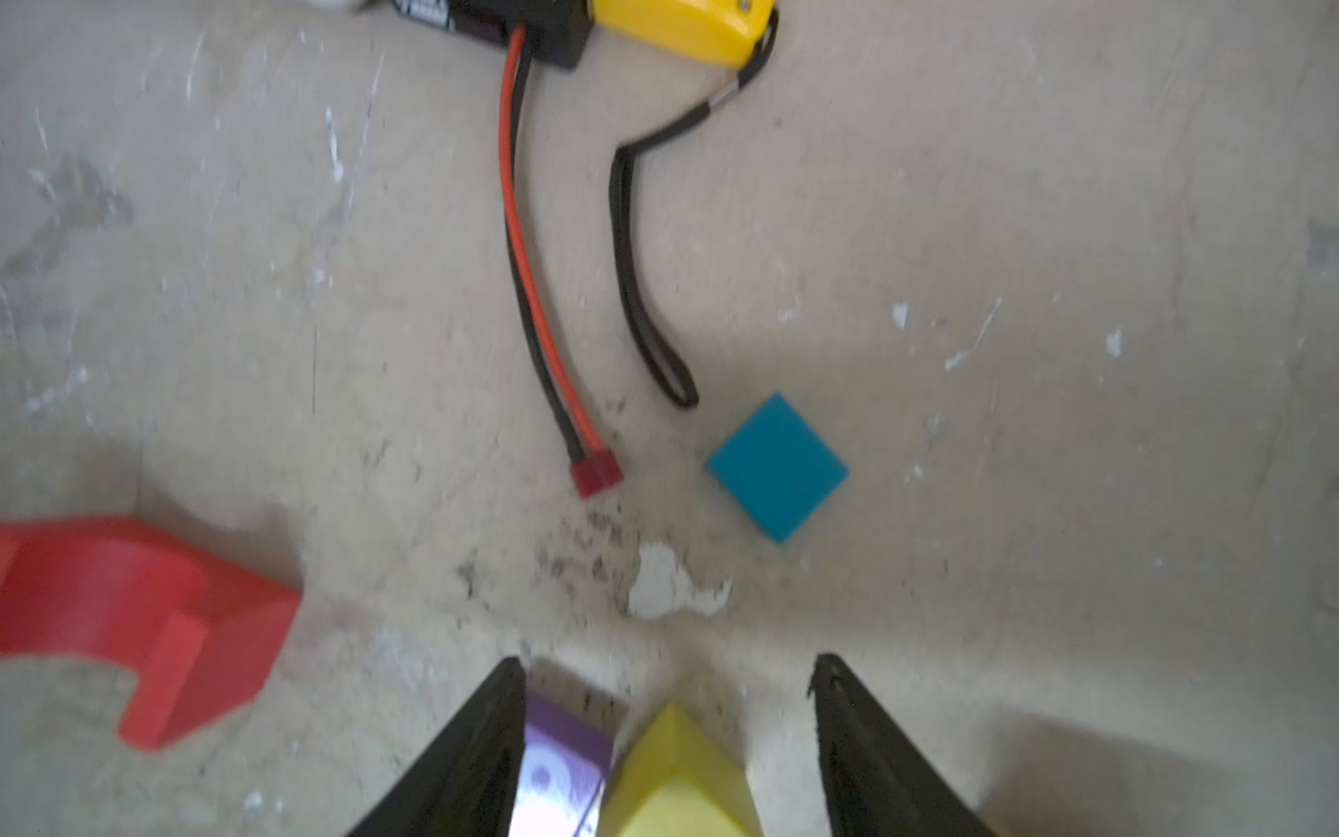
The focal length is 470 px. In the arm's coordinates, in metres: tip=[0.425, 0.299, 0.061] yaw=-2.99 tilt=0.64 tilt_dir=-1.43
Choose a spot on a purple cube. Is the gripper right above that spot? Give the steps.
Purple cube: at (562, 768)
Spot straight below the gripper: (661, 626)
Error right in the picture ≈ -0.026 m
Error up in the picture ≈ -0.028 m
Picture right, in the arm's axes = (cos(yaw), sin(yaw)) = (cos(-2.99), sin(-2.99)) = (-0.989, -0.151)
Picture up, in the arm's axes = (-sin(yaw), cos(yaw)) = (0.151, -0.989)
Move = error right × picture right + error up × picture up = -0.026 × (-0.989, -0.151) + (-0.028) × (0.151, -0.989) = (0.021, 0.032) m
Target = tip + move = (0.425, 0.299) + (0.021, 0.032) = (0.446, 0.331) m
Distance to move = √(0.021² + 0.032²) = 0.038 m
Lined up (within 0.02 m)? 0.038 ≥ 0.02, so no
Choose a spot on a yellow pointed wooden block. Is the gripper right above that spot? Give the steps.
Yellow pointed wooden block: at (675, 783)
Spot straight below the gripper: (661, 626)
Error right in the picture ≈ 0.003 m
Error up in the picture ≈ -0.025 m
Picture right, in the arm's axes = (cos(yaw), sin(yaw)) = (cos(-2.99), sin(-2.99)) = (-0.989, -0.151)
Picture up, in the arm's axes = (-sin(yaw), cos(yaw)) = (0.151, -0.989)
Move = error right × picture right + error up × picture up = 0.003 × (-0.989, -0.151) + (-0.025) × (0.151, -0.989) = (-0.007, 0.024) m
Target = tip + move = (0.425, 0.299) + (-0.007, 0.024) = (0.418, 0.323) m
Distance to move = √((-0.007)² + 0.024²) = 0.025 m
Lined up (within 0.02 m)? 0.025 ≥ 0.02, so no
